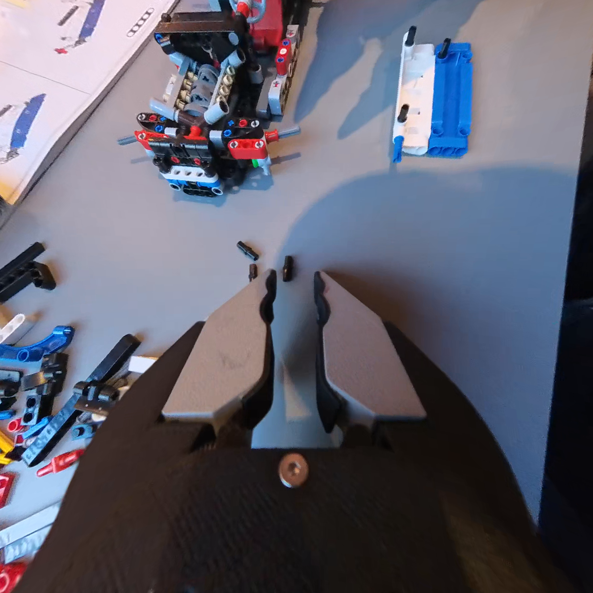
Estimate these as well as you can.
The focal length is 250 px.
- distance from camera to point (x=199, y=428) (mm): 61
- which farther point (x=312, y=201) vs point (x=400, y=14): point (x=400, y=14)
- the half-built car chassis located at (x=205, y=106) z-depth (mm): 157
